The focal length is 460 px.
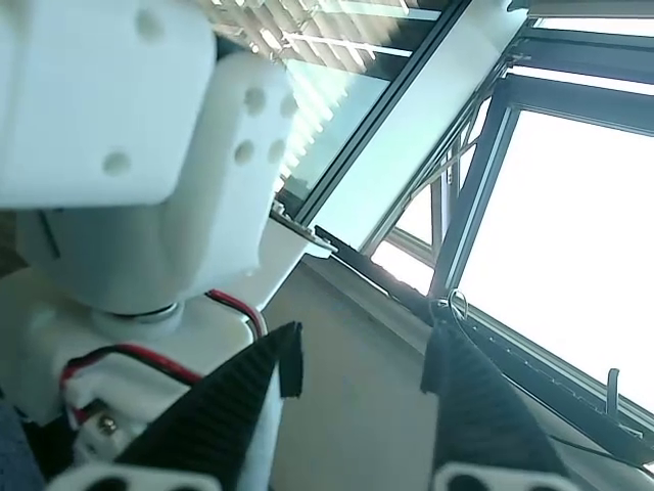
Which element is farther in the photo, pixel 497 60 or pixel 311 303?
pixel 497 60

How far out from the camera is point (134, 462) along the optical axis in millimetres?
78

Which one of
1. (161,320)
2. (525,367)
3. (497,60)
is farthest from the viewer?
(497,60)

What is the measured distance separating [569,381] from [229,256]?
0.805m

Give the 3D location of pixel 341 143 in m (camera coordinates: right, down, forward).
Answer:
(0.003, -0.154, 0.689)

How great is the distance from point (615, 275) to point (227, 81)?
0.801 metres

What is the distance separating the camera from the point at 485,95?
2.740ft

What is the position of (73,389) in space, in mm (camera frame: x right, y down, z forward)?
(-64, 34, 111)

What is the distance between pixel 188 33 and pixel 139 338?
0.079 meters

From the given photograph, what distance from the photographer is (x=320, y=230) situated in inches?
24.39

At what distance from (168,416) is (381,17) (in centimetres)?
68.6

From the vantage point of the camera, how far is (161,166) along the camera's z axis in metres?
0.080

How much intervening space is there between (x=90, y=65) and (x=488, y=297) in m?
0.896

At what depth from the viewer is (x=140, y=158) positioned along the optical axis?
0.075 meters

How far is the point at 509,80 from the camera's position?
0.845 metres

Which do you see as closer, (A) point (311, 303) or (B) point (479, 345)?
(B) point (479, 345)

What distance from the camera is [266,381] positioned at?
102mm

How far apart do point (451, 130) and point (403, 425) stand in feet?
1.704

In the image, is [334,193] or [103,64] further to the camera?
[334,193]

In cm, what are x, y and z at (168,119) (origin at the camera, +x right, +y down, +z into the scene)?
(-2.8, -2.1, 7.6)

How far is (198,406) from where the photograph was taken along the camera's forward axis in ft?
0.303

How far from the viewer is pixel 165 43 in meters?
0.068

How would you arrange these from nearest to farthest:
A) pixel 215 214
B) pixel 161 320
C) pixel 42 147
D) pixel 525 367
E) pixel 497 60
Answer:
pixel 42 147, pixel 215 214, pixel 161 320, pixel 525 367, pixel 497 60
